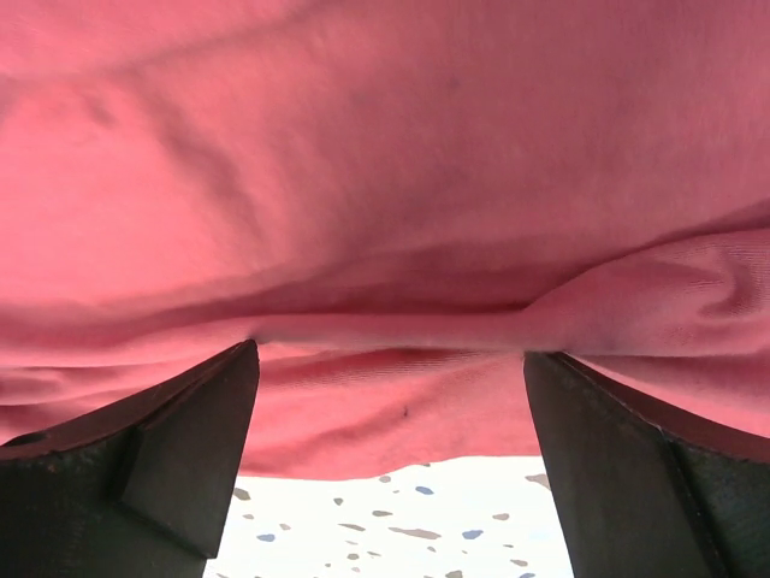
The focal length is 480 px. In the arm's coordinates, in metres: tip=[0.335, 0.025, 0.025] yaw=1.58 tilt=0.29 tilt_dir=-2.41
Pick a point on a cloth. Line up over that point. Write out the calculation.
Cloth: at (407, 193)
Going straight down, the gripper lands at: (395, 335)
Error right in the picture ≈ 0.002 m
Error up in the picture ≈ 0.047 m
Picture right, in the arm's axes = (cos(yaw), sin(yaw)) = (cos(1.58), sin(1.58)) = (-0.009, 1.000)
Picture up, in the arm's axes = (-sin(yaw), cos(yaw)) = (-1.000, -0.009)
Move = error right · picture right + error up · picture up = 0.002 · (-0.009, 1.000) + 0.047 · (-1.000, -0.009) = (-0.047, 0.002) m
New position = tip + move = (0.335, 0.025) + (-0.047, 0.002) = (0.288, 0.027) m
Length of the move = √((-0.047)² + 0.002²) = 0.047 m
Lined up before the move (within 0.02 m)? 0.047 ≥ 0.02, so no
